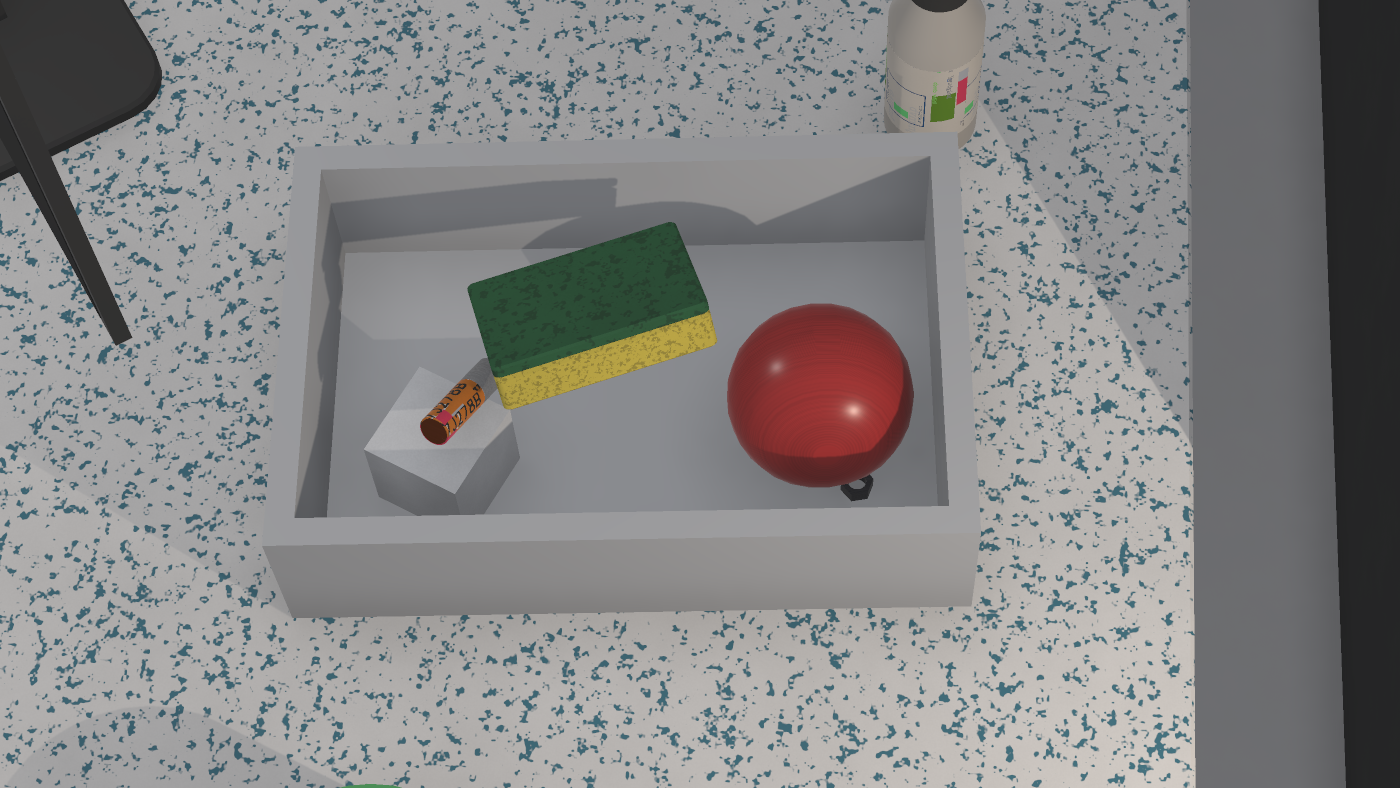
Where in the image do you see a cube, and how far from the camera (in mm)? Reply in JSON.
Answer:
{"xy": [447, 466], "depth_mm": 1157}

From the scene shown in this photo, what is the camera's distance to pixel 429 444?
1163 mm

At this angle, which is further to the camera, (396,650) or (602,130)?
(602,130)

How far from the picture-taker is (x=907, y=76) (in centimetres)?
123.3

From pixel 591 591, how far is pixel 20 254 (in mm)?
339

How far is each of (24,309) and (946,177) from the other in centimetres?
43.9

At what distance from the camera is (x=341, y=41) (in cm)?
132.9

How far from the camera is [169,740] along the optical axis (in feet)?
3.787

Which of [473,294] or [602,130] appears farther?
[602,130]

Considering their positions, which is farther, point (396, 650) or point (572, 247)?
point (572, 247)

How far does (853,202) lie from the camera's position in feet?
4.031

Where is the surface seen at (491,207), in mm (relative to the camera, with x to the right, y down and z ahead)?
(-96, -86, 1231)

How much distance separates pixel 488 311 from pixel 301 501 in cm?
11.5

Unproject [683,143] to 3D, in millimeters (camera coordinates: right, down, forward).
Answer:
(-7, -113, 1203)

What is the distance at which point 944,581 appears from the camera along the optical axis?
45.19 inches

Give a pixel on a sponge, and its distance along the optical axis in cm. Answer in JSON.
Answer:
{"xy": [591, 315], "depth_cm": 114.4}

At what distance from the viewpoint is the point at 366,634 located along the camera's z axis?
1175 mm

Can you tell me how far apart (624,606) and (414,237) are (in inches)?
8.38

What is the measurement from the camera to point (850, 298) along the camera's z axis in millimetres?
1244
